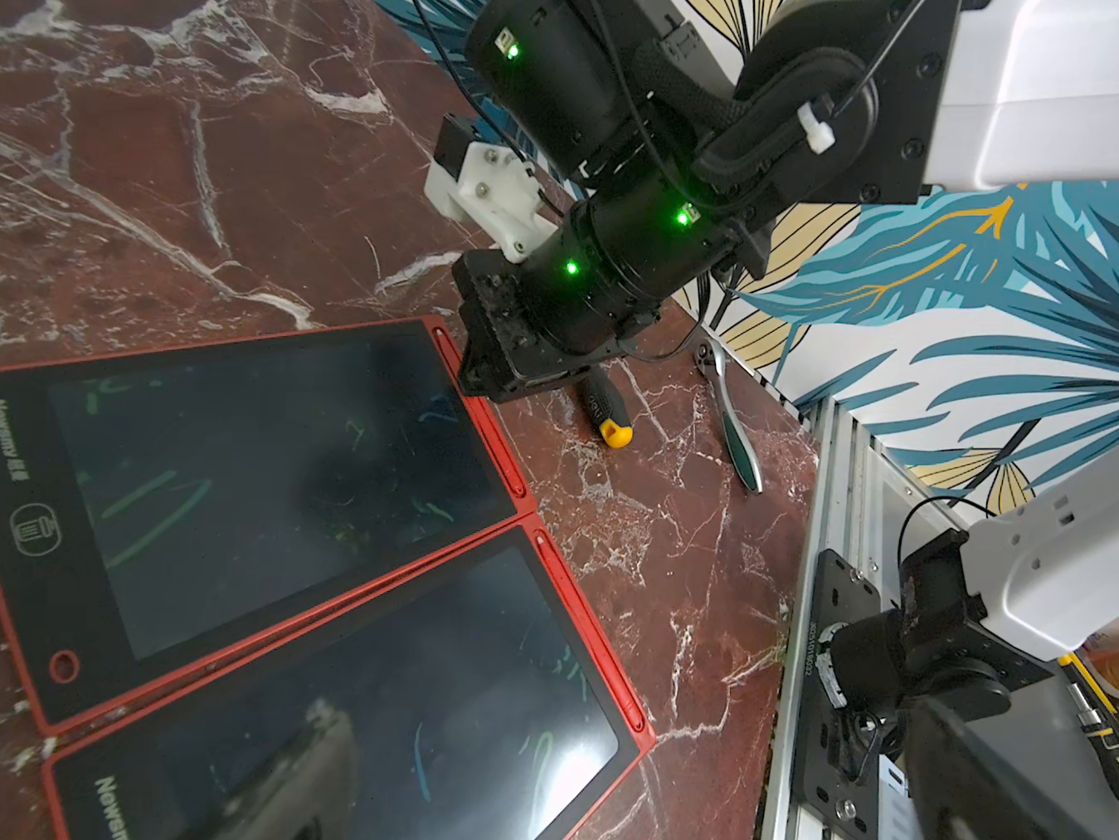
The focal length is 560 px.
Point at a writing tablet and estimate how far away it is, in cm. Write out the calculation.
Pixel: (196, 492)
Edges: (183, 349), (291, 626)
Size in pixels = sqrt((291 - 183)^2 + (626 - 349)^2) = 297 px
Actual size: about 14.2 cm
Depth = focal length * actual size / size in pixels = 560 * 14.2 / 297 = 26.8 cm
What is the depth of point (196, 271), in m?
0.31
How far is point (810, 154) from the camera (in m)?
0.18
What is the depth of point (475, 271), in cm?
26.8
